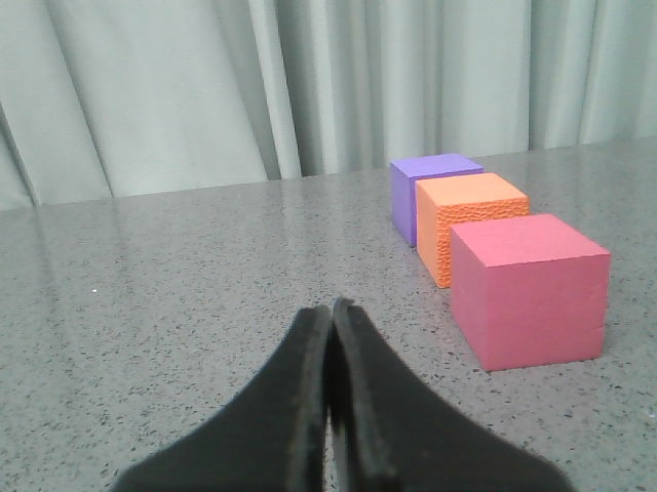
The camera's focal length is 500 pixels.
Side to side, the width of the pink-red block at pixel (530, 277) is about 84 millimeters.
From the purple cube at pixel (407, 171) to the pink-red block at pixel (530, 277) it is 187 millimeters.
